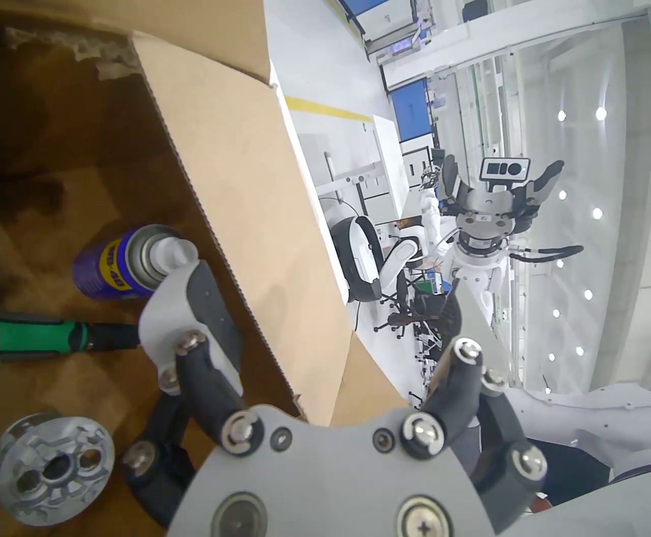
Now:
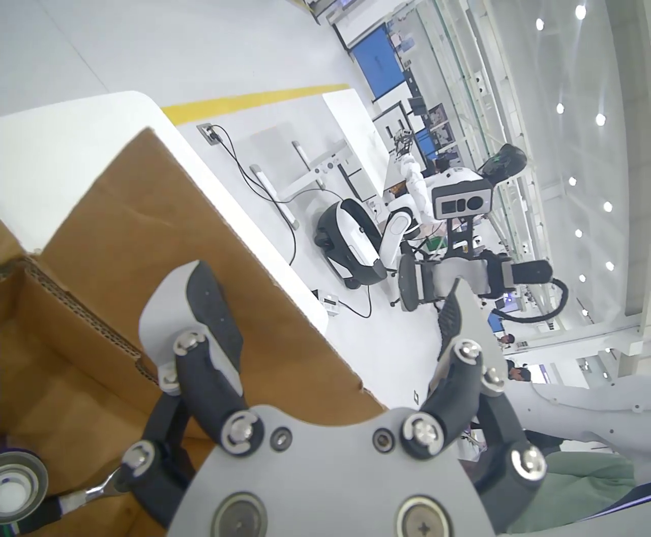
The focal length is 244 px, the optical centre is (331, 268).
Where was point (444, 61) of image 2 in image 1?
[470, 126]
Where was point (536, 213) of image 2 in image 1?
[522, 284]
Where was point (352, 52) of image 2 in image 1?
[390, 94]
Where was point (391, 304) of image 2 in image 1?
[375, 329]
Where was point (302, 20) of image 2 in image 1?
[356, 53]
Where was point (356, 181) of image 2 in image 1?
[369, 205]
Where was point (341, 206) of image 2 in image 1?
[355, 220]
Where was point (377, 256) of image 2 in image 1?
[377, 276]
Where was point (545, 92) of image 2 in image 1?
hidden
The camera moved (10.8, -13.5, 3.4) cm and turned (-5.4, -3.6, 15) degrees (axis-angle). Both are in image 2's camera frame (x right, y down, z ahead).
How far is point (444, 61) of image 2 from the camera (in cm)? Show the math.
In image 1: (470, 126)
Lens distortion: too large to triangulate
Estimated depth ≈ 474.5 cm
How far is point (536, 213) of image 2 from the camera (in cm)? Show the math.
In image 1: (522, 284)
Lens distortion: too large to triangulate
Estimated depth ≈ 534.9 cm
